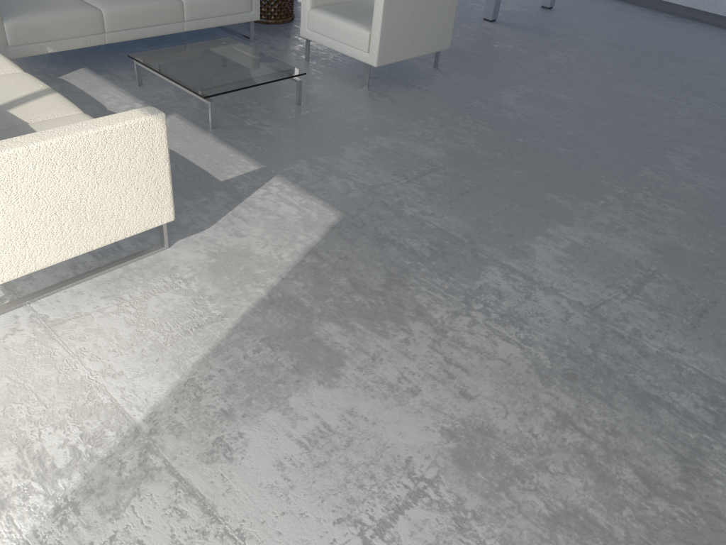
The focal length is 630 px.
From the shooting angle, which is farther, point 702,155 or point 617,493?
point 702,155

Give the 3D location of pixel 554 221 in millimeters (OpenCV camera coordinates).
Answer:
(920, -243, 3017)

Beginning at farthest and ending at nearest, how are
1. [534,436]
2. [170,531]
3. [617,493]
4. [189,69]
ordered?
[189,69]
[534,436]
[617,493]
[170,531]

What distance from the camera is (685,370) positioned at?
2.25 m

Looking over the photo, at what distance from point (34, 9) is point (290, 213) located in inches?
84.7

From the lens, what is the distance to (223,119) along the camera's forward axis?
11.7 ft

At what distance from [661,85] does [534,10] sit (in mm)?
2089

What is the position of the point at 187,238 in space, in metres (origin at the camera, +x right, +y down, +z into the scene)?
(-0.73, -0.14, 2.60)

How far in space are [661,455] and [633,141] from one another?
255 cm

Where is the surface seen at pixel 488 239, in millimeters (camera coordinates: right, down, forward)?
(563, -148, 2830)

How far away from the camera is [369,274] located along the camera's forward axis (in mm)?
2523

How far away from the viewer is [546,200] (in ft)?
10.4

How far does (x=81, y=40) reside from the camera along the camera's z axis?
382 cm

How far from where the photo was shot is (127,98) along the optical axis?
369 cm

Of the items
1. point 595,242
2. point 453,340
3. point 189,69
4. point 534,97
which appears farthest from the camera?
point 534,97

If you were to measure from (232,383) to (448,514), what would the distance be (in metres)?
0.77

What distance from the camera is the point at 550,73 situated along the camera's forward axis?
15.9ft

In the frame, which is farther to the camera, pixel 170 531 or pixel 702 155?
pixel 702 155

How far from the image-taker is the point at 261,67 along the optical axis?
3.78m

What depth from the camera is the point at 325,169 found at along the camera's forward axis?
3.21 meters

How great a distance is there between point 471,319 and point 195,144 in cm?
180

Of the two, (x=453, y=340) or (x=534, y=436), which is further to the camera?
(x=453, y=340)

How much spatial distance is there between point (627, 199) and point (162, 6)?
3.10 meters
